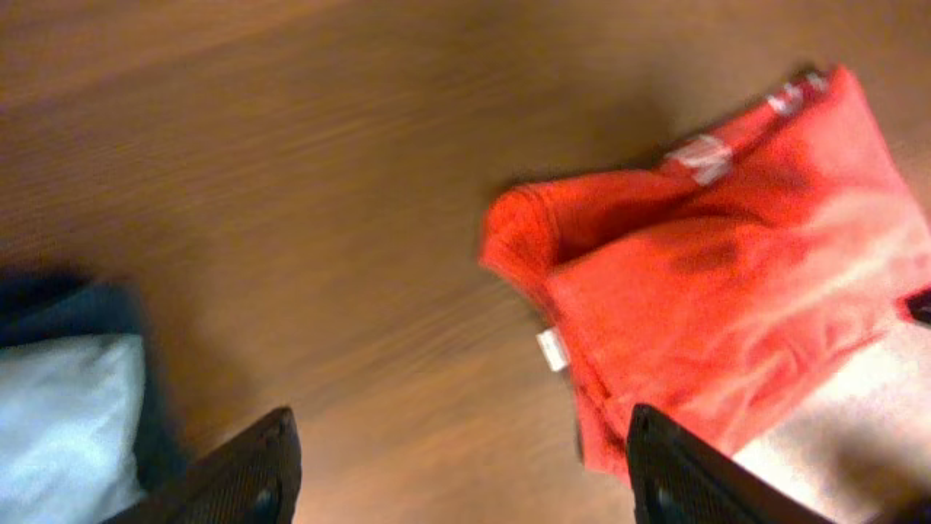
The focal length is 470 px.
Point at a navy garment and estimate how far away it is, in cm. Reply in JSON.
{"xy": [56, 306], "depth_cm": 29.1}
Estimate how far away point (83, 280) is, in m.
0.33
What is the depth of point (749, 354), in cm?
36.7
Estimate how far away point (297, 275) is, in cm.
34.8
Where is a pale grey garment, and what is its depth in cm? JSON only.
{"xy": [73, 379], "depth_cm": 25.5}
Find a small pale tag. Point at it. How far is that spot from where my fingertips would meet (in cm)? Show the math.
Where the fingertips would meet: at (462, 430), depth ≈ 9.5 cm
Small pale tag: at (547, 339), depth ≈ 37.8 cm
Ahead = object depth - fingertip depth = 37.8 - 9.5 = 28.3 cm
Right of the fingertips ≈ 6.5 cm
Down from the fingertips ≈ 2.8 cm
Total distance = √(ahead² + right² + down²) = √(28.3² + 6.5² + 2.8²) = 29.2 cm
